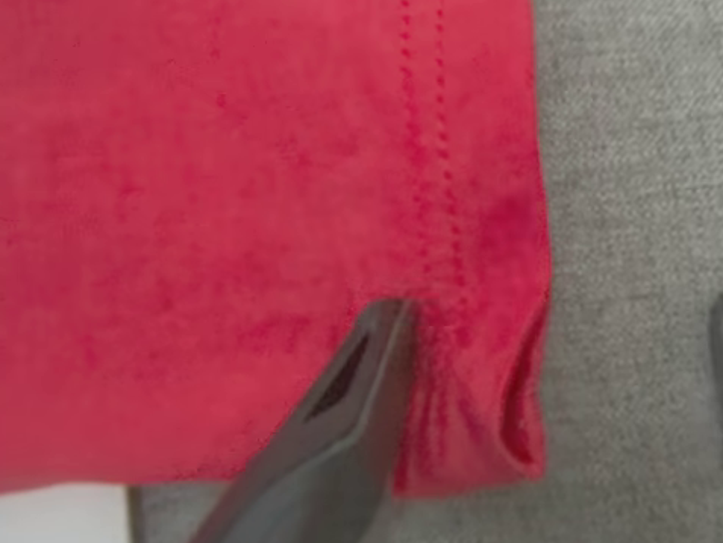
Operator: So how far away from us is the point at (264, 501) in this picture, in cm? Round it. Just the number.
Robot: 8
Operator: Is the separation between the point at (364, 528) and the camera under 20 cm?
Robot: Yes
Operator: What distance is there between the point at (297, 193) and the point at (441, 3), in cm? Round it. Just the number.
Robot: 3
